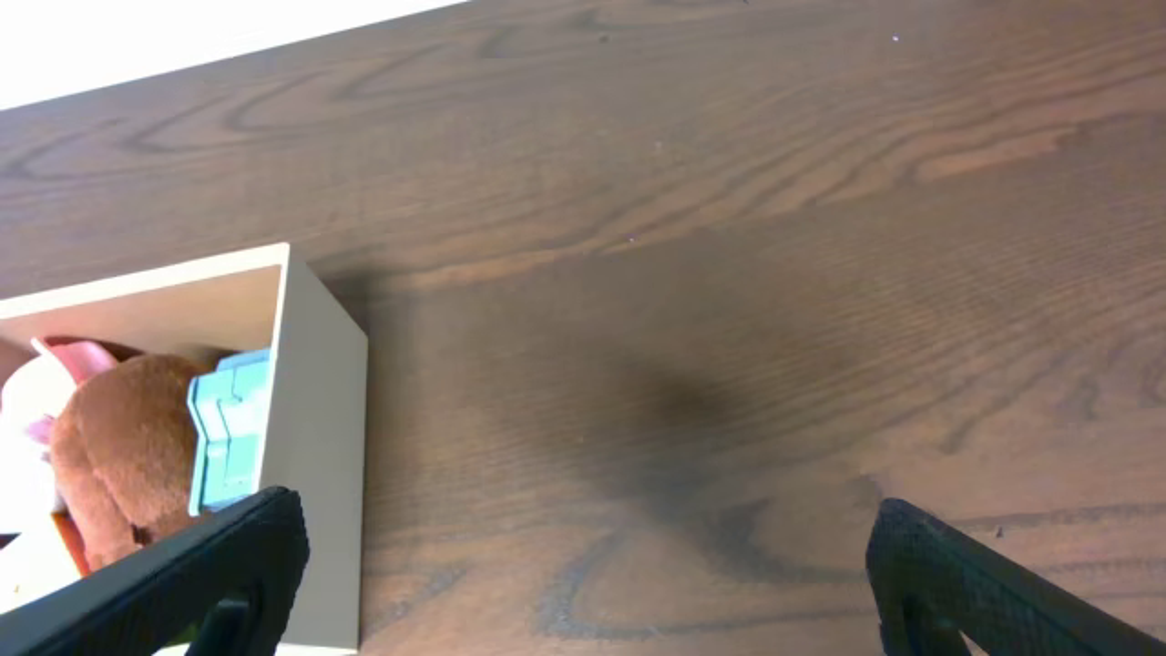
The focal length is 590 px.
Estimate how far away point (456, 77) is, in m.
0.521
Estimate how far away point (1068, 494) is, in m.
0.290
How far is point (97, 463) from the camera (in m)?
0.277
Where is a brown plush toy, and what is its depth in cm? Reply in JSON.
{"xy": [122, 440], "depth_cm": 28.2}
